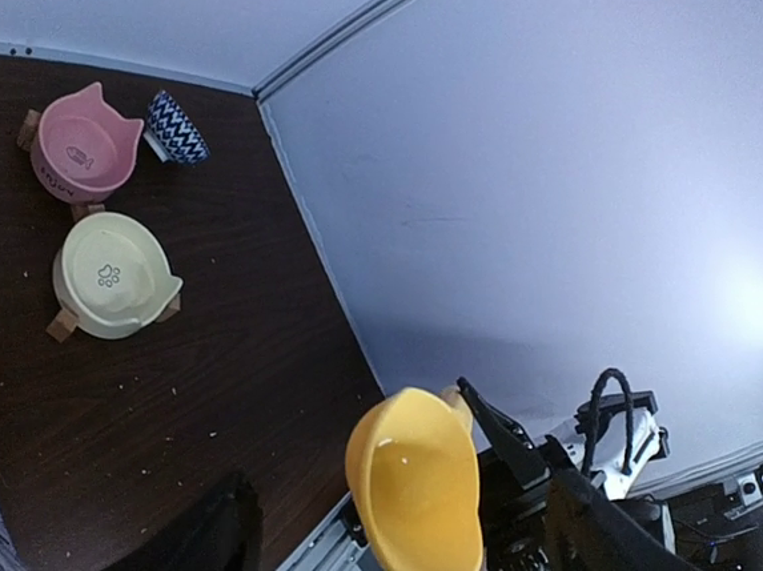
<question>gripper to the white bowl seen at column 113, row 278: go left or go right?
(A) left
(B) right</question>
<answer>(A)</answer>
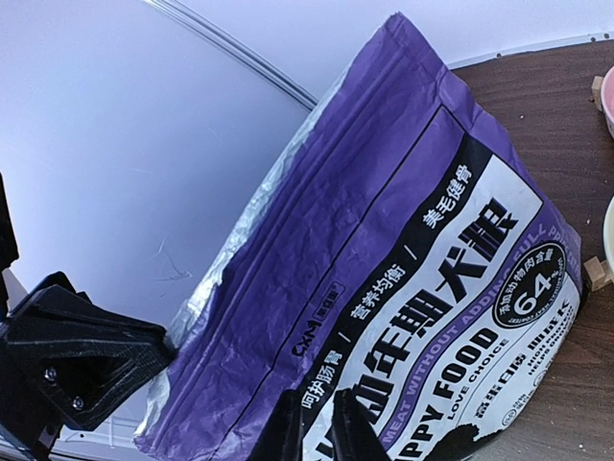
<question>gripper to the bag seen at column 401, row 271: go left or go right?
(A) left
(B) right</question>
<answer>(B)</answer>
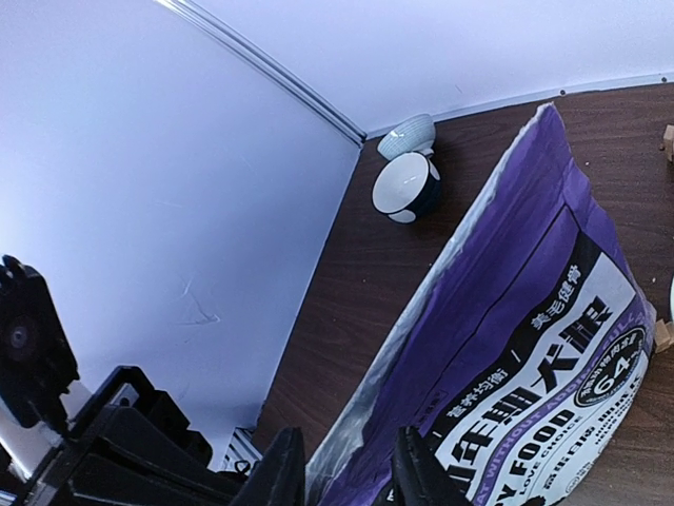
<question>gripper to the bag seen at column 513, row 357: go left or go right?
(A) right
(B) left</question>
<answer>(A)</answer>
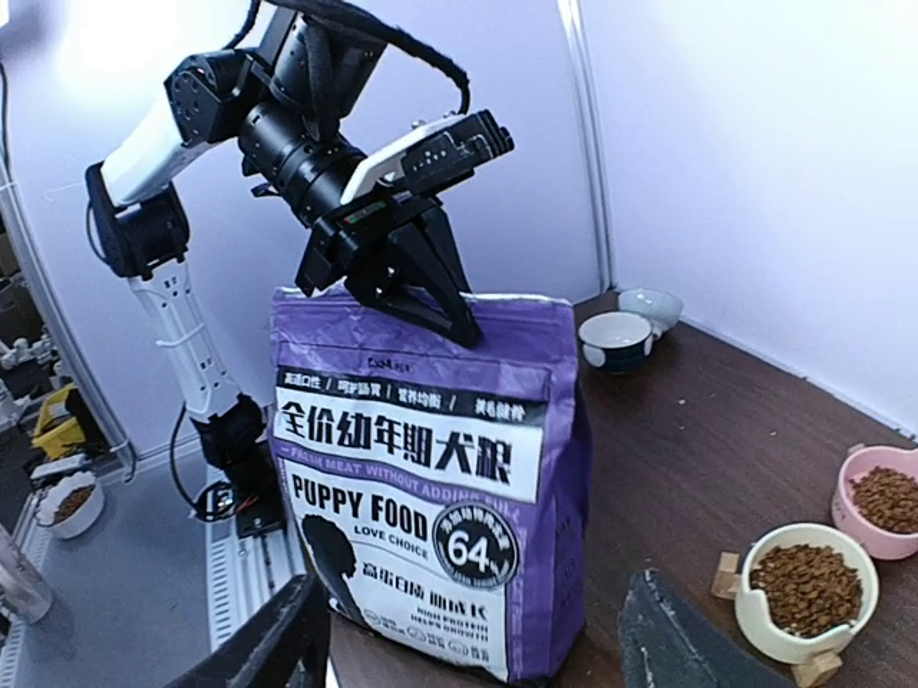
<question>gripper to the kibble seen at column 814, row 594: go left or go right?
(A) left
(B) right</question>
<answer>(B)</answer>
